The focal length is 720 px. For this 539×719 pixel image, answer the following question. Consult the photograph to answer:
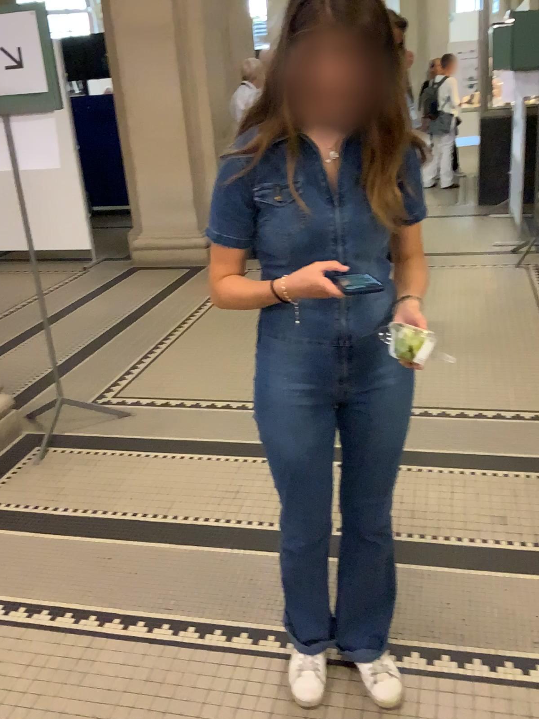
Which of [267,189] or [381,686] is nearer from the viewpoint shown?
[267,189]

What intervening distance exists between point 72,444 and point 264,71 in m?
2.25

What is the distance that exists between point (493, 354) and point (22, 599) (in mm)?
2615

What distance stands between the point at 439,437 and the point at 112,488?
1354 millimetres

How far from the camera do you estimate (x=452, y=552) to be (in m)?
2.31

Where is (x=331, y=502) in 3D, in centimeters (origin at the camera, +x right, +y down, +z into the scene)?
(15, 35, 178)

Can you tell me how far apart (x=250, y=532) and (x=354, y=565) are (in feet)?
2.40

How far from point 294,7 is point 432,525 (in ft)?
5.80

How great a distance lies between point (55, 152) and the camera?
2.96 metres

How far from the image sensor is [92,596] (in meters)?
2.27

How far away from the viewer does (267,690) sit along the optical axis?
1.86m

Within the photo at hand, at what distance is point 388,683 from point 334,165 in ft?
4.22

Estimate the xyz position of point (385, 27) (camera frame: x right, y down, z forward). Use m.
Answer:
(0.20, -0.59, 1.24)

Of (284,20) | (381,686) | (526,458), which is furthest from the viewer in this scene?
(526,458)

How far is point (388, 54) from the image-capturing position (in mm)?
1276

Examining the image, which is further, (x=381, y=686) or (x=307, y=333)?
(x=381, y=686)

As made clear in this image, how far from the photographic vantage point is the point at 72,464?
3059mm

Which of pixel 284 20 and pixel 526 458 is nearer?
pixel 284 20

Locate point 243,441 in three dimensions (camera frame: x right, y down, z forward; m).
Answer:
(-0.11, 0.36, 3.17)

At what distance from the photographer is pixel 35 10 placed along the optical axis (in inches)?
109

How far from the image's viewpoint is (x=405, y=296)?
1.53 metres

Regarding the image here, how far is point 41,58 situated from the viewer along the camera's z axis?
9.08ft

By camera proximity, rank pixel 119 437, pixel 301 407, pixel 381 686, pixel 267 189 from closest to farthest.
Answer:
pixel 267 189 < pixel 301 407 < pixel 381 686 < pixel 119 437
